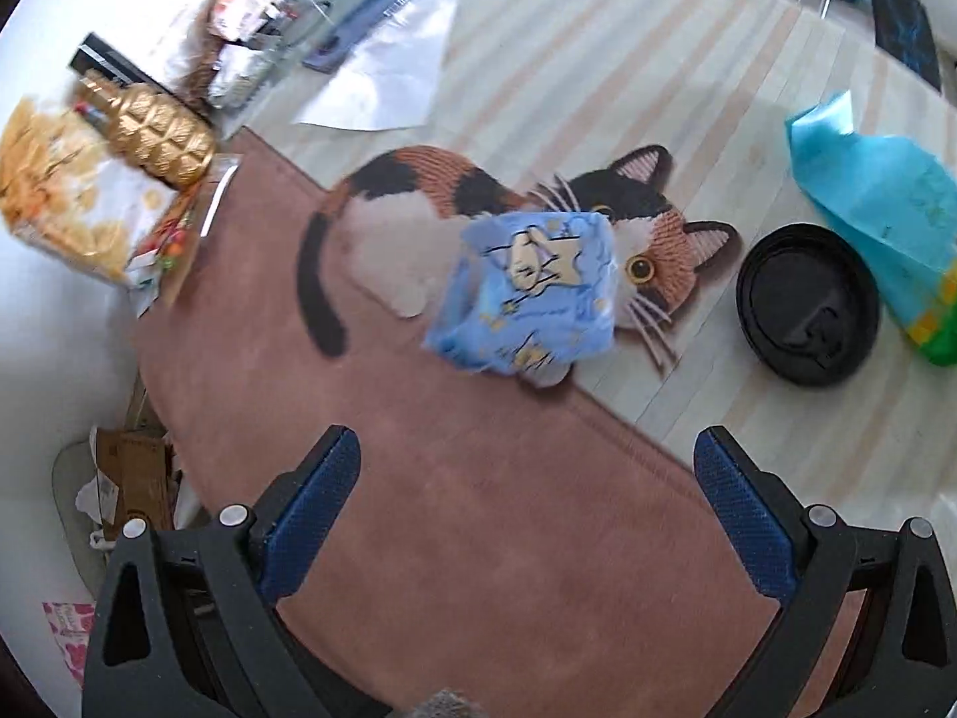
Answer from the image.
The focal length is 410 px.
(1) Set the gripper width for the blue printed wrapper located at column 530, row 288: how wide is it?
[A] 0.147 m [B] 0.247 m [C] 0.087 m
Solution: C
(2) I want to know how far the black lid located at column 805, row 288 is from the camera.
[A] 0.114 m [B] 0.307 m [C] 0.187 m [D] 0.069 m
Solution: C
